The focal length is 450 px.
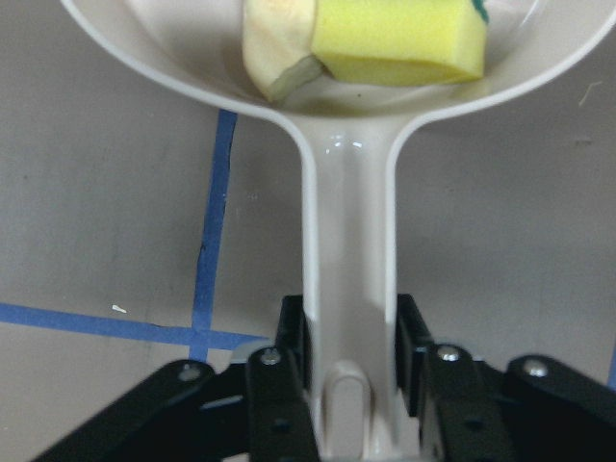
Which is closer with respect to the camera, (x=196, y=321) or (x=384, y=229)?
(x=384, y=229)

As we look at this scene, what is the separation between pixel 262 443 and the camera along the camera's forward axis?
0.08 metres

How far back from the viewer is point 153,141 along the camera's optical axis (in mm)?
241

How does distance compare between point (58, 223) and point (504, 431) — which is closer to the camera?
point (504, 431)

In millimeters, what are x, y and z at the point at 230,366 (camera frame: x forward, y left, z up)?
(108, 20, -33)

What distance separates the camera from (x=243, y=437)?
106mm

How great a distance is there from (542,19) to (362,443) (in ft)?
0.55

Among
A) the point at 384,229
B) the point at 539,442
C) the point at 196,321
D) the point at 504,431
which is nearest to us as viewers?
the point at 504,431

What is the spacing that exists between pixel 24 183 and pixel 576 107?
306mm

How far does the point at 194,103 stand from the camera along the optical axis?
24.2 cm

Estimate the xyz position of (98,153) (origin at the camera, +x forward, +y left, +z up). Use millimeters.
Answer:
(239, 115, 41)

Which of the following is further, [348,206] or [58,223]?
[58,223]

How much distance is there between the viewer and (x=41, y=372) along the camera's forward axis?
233 millimetres

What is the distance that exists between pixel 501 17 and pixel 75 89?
21.3 cm

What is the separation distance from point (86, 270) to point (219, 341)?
3.17 inches

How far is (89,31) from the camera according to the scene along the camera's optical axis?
0.14 m

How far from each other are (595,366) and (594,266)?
55 mm

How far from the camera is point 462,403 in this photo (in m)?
0.09

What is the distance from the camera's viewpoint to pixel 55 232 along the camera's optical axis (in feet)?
0.78

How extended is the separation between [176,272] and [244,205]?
0.05 meters

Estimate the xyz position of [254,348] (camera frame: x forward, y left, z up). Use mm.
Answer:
(114, 15, -30)

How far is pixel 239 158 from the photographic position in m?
0.24

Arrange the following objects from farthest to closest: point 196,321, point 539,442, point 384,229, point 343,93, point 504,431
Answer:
point 196,321, point 343,93, point 384,229, point 539,442, point 504,431
